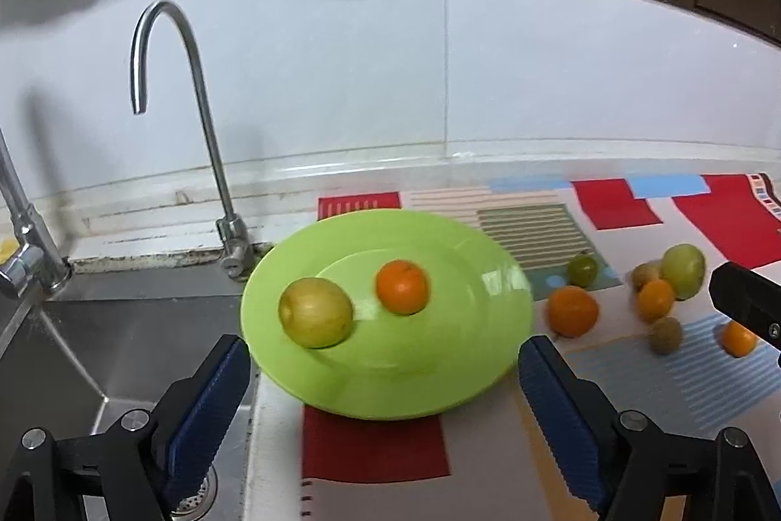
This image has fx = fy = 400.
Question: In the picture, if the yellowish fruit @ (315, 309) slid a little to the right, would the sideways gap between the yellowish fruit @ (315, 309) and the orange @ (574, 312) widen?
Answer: no

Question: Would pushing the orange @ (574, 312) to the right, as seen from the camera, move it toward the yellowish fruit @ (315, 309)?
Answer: no

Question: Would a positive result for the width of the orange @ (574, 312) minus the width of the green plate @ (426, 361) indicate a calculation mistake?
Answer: yes

